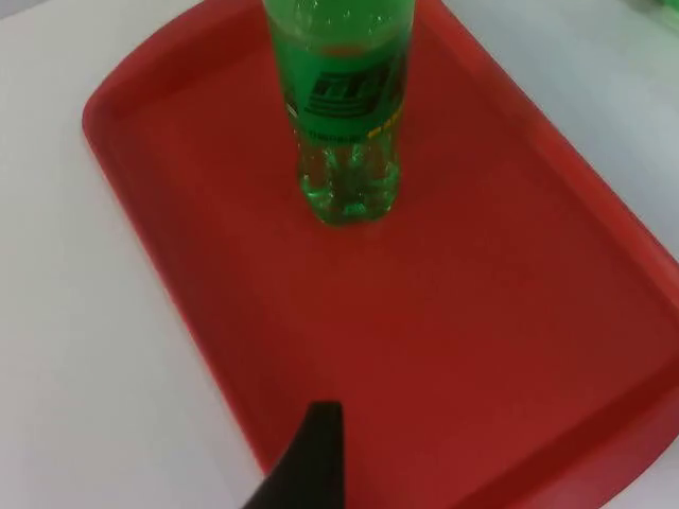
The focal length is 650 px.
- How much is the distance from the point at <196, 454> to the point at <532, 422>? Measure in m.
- approx. 0.180 m
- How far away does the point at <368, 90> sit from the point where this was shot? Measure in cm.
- approx. 27.9 cm
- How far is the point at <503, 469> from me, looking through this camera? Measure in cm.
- approx. 33.9 cm
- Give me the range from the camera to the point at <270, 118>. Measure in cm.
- approx. 43.7 cm
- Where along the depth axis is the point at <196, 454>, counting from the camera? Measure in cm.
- approx. 35.0 cm
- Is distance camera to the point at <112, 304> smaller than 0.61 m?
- yes
